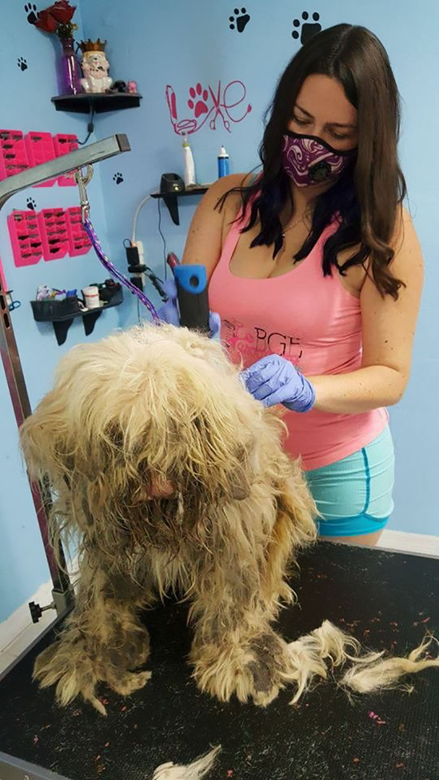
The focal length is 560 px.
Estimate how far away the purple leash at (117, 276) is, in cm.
102.3
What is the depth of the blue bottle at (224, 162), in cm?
210.2
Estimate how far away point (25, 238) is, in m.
1.952
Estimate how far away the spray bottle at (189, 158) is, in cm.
215.4
